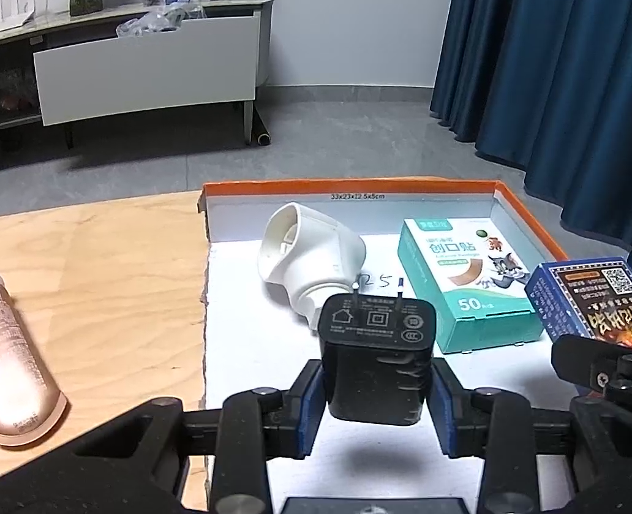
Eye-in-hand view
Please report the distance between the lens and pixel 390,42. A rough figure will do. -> Approx. 1.6 m.
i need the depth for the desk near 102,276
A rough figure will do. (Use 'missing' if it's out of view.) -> Approx. 0.3 m.
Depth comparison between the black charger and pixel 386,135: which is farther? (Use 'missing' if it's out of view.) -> Pixel 386,135.
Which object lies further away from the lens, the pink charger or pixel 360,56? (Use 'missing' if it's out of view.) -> missing
